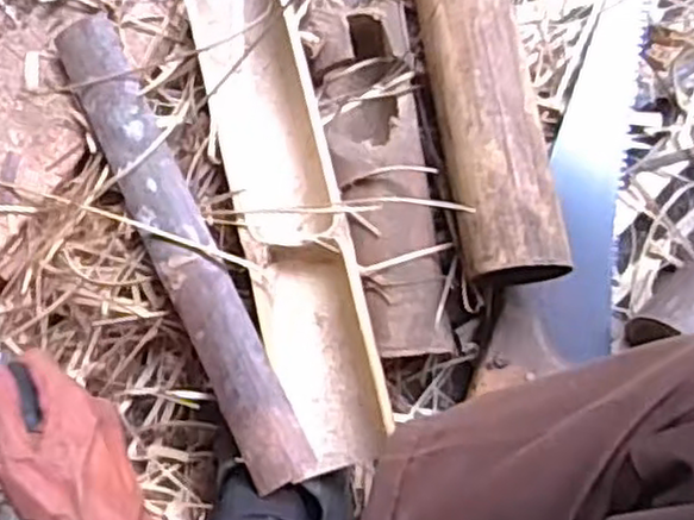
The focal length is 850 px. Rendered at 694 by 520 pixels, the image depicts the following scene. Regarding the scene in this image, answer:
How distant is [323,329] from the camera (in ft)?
2.16

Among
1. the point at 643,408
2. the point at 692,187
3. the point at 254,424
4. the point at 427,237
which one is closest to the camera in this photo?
the point at 643,408

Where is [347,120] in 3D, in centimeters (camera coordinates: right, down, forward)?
(-0.1, -12.1, 73.4)

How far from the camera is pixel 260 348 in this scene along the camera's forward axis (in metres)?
0.62

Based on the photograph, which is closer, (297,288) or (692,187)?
(297,288)

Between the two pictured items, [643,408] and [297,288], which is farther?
[297,288]

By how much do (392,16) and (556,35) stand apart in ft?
0.50

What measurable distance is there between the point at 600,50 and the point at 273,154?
30.5 cm

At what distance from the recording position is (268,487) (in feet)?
1.99

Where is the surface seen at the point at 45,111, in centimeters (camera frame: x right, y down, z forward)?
(-24.9, -12.3, 67.0)

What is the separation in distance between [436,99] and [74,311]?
1.096 ft

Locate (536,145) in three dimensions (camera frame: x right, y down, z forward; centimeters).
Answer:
(14.0, -8.7, 65.0)

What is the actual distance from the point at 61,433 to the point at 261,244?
0.23m

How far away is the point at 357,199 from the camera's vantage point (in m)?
0.65

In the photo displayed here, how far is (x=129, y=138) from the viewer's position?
2.113ft

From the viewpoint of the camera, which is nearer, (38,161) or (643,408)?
(643,408)

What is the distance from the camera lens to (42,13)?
68.5 centimetres

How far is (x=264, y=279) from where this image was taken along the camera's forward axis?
642 millimetres

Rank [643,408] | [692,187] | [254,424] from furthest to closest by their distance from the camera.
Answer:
[692,187], [254,424], [643,408]

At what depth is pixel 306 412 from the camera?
2.111 feet

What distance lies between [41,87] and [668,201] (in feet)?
1.79

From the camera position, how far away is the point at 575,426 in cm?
46.1

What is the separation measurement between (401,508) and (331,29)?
372 millimetres
